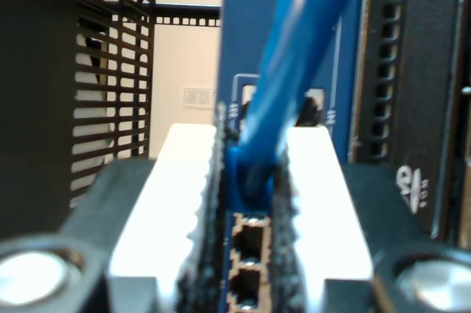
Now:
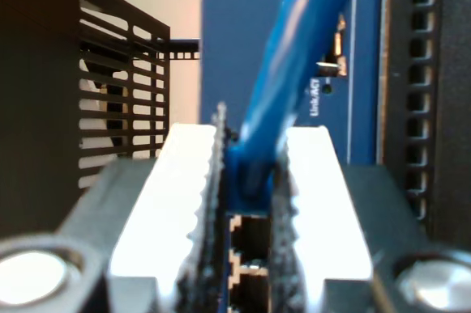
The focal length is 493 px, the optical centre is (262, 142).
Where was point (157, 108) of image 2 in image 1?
[141, 68]
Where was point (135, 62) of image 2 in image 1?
[124, 23]
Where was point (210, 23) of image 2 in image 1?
out of view
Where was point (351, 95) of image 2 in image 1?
[337, 47]
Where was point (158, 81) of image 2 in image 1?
[143, 41]
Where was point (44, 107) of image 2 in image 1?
[46, 57]
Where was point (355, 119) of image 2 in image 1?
[339, 66]
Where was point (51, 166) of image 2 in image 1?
[50, 113]
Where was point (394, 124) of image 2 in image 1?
[368, 68]
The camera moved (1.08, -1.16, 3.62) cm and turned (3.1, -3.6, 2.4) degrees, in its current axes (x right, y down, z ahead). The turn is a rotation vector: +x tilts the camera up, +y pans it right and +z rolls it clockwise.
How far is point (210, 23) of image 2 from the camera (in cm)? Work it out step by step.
Match in image 1: out of view, so can't triangulate
Depth ≈ 12.7 cm
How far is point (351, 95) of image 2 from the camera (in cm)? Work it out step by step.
Match in image 1: (337, 47)
Lens distortion: small
With the camera's turn undone = (337, 47) rotated by (-3.1, 3.6, -2.4) degrees = (365, 70)
Parallax in y = 70 - 95 = -25 px
Pixels from centre = 70 - 142 = -72 px
Depth = (focal length · move down - pixels from centre · move ahead) / parallax = (493 · (-1.16) - (-72) · 3.62) / (-25) = (-571.88 - (-260.64)) / (-25) = -311.24 / (-25) = 12.4 cm
